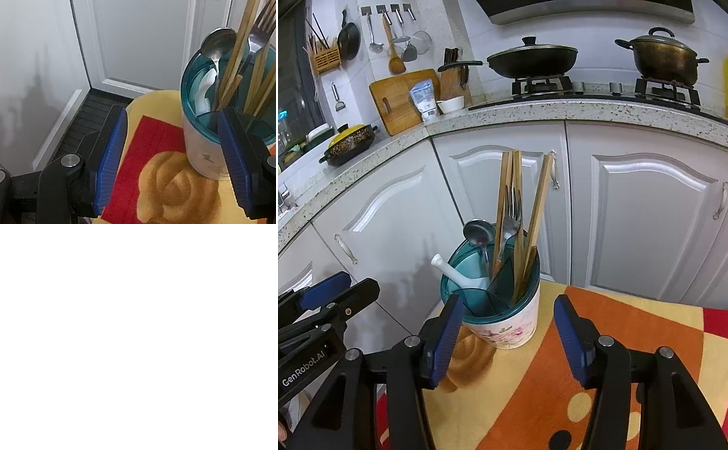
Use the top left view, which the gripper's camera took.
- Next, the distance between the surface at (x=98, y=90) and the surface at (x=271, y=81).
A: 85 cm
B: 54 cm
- A
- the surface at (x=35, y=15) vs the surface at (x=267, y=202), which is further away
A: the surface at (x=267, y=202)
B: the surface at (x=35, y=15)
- B
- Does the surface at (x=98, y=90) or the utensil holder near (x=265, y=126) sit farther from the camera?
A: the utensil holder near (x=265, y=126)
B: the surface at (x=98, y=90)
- B
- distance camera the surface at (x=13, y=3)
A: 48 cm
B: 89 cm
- A
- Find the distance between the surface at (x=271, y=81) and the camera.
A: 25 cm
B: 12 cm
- A
